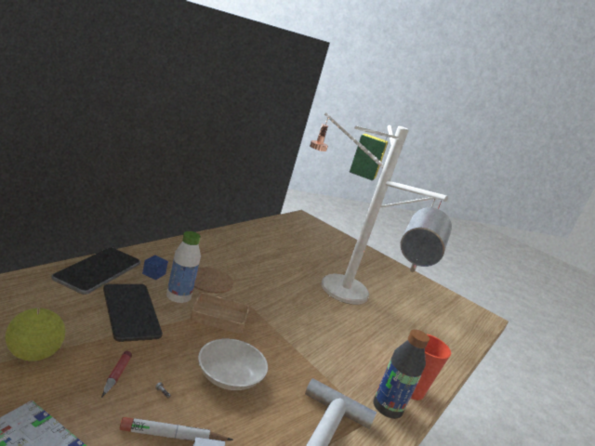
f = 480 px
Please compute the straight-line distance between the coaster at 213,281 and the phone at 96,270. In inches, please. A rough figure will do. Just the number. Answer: 9
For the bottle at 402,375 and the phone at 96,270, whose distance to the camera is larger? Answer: phone
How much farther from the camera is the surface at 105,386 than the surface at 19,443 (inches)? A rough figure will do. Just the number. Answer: 4
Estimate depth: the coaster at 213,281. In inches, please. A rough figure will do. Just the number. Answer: 39
